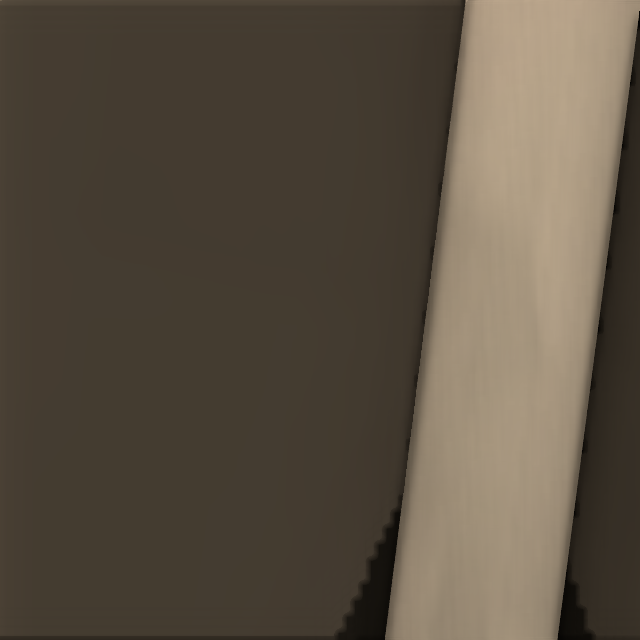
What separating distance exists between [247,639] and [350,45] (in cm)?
10.5

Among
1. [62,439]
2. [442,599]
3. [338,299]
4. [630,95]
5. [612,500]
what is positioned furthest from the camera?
[442,599]

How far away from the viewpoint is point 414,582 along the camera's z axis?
194 millimetres

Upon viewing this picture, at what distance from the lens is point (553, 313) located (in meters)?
0.172

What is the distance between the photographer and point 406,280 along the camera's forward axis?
137mm

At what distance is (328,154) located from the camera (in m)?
0.061

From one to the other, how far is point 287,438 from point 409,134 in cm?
10.4

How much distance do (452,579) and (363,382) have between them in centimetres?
16.3

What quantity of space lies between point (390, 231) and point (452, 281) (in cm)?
10.2

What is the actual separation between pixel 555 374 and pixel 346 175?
16.1 centimetres

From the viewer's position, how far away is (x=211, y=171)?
37 millimetres

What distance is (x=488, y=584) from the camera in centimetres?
17.9

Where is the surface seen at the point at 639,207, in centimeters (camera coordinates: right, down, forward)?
(12.6, -4.5, 13.5)

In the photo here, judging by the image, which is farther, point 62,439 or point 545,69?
point 545,69

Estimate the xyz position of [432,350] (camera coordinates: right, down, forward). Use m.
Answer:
(0.064, 0.017, 0.196)

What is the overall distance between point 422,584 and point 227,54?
0.245m

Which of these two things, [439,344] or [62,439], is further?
[439,344]

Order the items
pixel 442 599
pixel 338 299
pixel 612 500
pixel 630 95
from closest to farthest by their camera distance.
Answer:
1. pixel 338 299
2. pixel 612 500
3. pixel 630 95
4. pixel 442 599

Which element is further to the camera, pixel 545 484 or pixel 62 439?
pixel 545 484

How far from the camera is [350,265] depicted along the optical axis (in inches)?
3.07

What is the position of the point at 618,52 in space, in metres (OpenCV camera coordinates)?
(0.145, -0.130, 0.166)

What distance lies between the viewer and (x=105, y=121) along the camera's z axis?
2.6 cm

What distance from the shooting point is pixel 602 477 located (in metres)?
0.138
